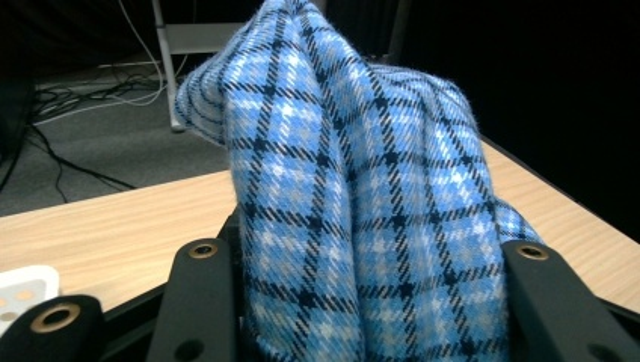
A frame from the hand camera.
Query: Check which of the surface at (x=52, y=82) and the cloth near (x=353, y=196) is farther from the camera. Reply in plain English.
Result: Comparing the cloth near (x=353, y=196) and the surface at (x=52, y=82), the more distant object is the surface at (x=52, y=82).
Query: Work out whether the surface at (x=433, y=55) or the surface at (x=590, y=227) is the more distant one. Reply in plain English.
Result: Of the pair the surface at (x=433, y=55) and the surface at (x=590, y=227), the one farther out is the surface at (x=433, y=55).
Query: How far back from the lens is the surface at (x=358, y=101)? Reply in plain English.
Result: The depth of the surface at (x=358, y=101) is 6.0 centimeters.
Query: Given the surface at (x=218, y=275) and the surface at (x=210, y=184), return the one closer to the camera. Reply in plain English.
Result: Of the surface at (x=218, y=275) and the surface at (x=210, y=184), the camera is closer to the surface at (x=218, y=275).
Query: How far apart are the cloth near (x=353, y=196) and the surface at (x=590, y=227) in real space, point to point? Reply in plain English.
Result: The vector from the cloth near (x=353, y=196) to the surface at (x=590, y=227) has a length of 48.4 centimeters.
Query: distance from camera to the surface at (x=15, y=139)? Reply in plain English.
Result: The camera sees the surface at (x=15, y=139) at a depth of 140.2 centimeters.
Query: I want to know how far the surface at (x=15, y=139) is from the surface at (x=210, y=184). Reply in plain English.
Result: distance from the surface at (x=15, y=139) to the surface at (x=210, y=184) is roughly 155.4 centimeters
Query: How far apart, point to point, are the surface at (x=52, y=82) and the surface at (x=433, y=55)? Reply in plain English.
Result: From the surface at (x=52, y=82) to the surface at (x=433, y=55) it is 203.2 centimeters.
